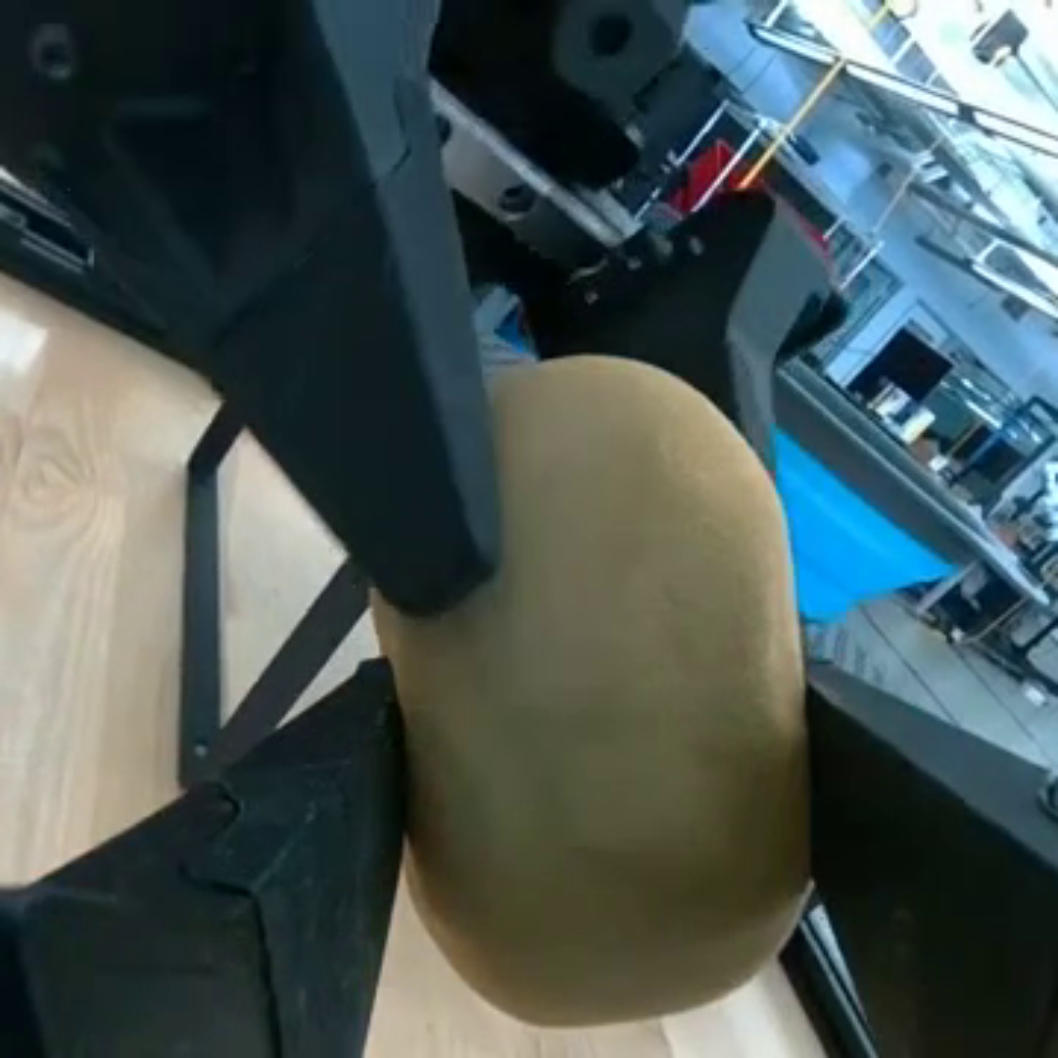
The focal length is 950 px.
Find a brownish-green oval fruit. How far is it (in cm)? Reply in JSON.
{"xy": [601, 680], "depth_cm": 9.1}
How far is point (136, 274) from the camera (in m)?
0.099
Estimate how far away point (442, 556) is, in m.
0.085
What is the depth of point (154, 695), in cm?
34.2
